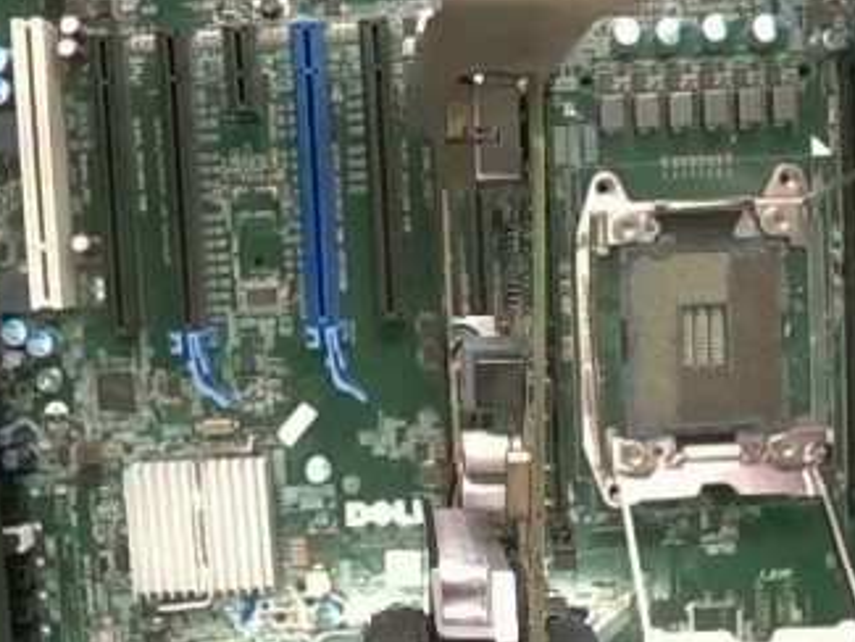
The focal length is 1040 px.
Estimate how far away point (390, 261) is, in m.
0.313
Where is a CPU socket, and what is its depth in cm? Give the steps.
Position in the image: (701, 319)
Edge pixels: (695, 199), (707, 486)
Size in pixels = sqrt((707 - 695)^2 + (486 - 199)^2) = 287 px
True size: about 8.7 cm
Depth = focal length * true size / size in pixels = 1040 * 8.7 / 287 = 31.5 cm
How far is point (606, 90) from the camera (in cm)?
31.4
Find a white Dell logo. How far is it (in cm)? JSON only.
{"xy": [385, 522], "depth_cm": 32.3}
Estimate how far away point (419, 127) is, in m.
0.316
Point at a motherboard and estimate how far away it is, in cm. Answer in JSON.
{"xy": [243, 345], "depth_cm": 32.0}
